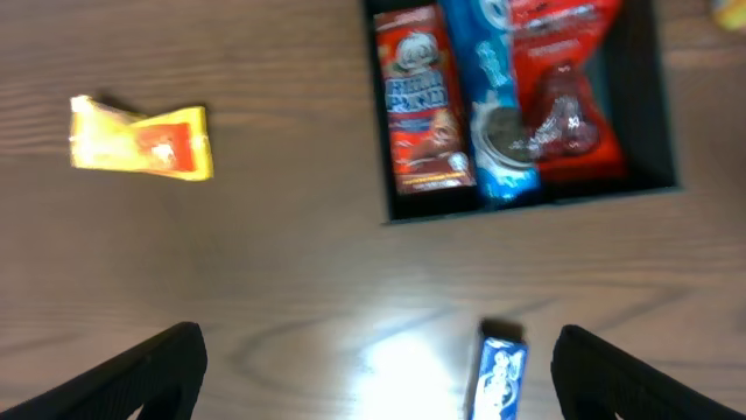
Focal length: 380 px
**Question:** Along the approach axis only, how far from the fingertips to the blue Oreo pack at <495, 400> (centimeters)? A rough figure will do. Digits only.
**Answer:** 14

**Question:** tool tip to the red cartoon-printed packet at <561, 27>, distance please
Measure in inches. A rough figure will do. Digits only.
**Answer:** 11

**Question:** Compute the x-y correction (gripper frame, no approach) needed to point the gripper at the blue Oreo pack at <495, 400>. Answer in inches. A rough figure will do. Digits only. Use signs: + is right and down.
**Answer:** +4, +8

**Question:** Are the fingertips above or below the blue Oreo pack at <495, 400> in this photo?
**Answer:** above

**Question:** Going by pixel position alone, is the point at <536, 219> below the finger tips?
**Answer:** no

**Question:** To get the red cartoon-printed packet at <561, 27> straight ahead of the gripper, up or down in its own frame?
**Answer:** up

